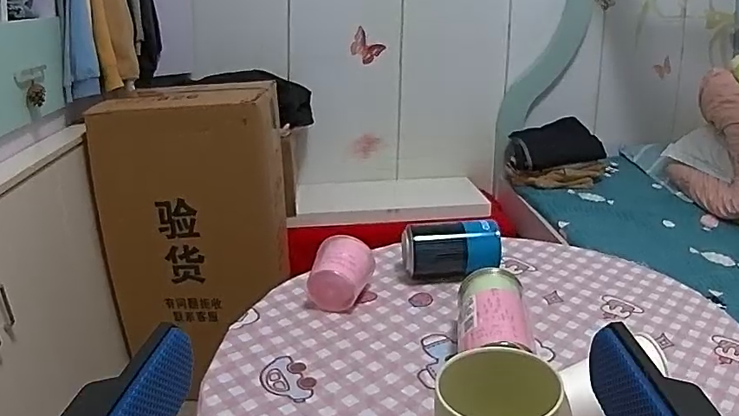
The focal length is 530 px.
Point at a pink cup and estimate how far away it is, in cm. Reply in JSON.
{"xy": [344, 265], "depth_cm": 56.6}
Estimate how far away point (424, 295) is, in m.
0.603
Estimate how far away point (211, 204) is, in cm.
118.3
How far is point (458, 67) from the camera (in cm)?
189.4
